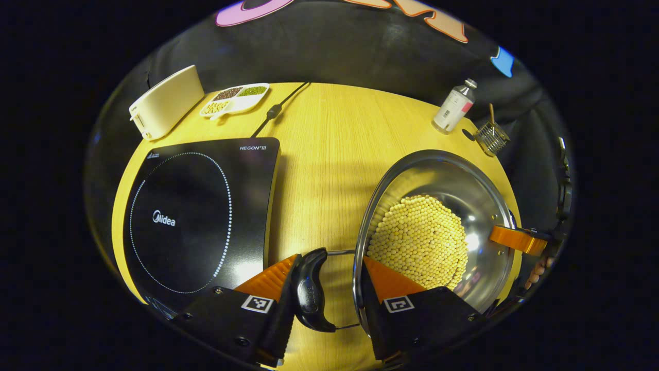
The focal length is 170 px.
Tell me the distance from the viewpoint to the spot at pixel [306, 261]. (Unit: cm) Reply in plain English.

Looks like 11.9 cm.

Distance from camera to the spot at pixel [206, 268]: does it exceed 20 cm?

No

Check if the spot at pixel [211, 274] is closer to camera than the spot at pixel [250, 293].

No

How far back from the lens is the spot at pixel [286, 229] (cm)? Reply in plain English.

Its depth is about 18.4 cm.

The spot at pixel [208, 214] to the spot at pixel [211, 274], how far (cm)? Reply in plain English.

They're about 7.1 cm apart.

What distance is the spot at pixel [208, 214] from the camera at (cm)? Reply in plain English.

About 13.5 cm from the camera.

Kindly provide the distance between the spot at pixel [306, 261] and the spot at pixel [252, 82]. (Unit: cm) Reply in plain English.

Roughly 52.6 cm.

